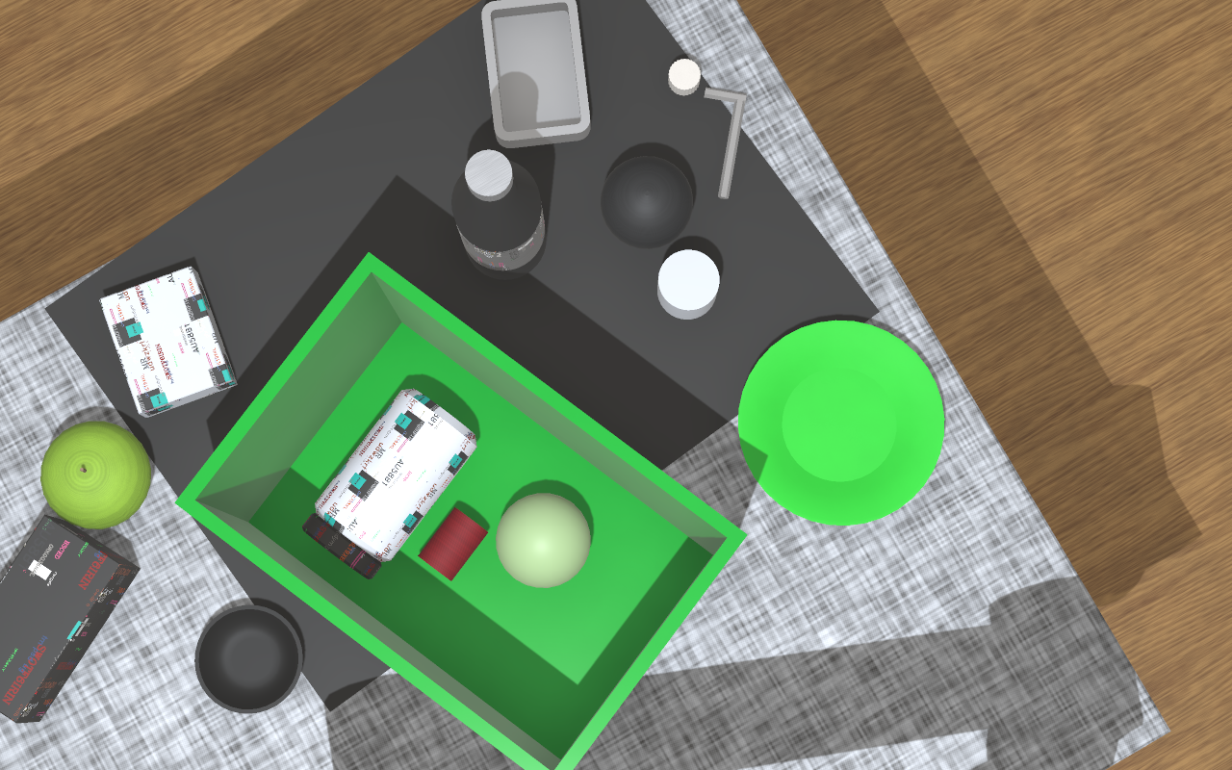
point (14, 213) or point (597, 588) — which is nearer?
point (597, 588)

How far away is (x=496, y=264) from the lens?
5.450ft

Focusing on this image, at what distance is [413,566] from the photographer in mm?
1698

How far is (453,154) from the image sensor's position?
1738 mm

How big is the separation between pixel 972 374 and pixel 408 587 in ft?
3.399

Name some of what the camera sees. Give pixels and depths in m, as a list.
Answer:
- cylinder (452, 544): 1.670 m
- jar (390, 482): 1.639 m

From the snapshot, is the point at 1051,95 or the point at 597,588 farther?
the point at 1051,95

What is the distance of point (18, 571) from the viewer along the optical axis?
1634 millimetres

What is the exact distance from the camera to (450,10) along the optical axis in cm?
261.9

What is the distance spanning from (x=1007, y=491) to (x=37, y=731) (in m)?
0.716

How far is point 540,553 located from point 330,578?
0.545ft

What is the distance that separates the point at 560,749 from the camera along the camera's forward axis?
1.682 meters

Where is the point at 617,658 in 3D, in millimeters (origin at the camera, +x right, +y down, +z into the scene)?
(1, 196, 1690)

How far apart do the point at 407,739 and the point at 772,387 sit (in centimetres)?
36.3

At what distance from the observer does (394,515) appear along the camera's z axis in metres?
1.642

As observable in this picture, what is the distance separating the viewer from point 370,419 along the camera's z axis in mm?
1711

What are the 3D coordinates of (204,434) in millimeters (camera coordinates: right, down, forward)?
(-298, 36, 1713)
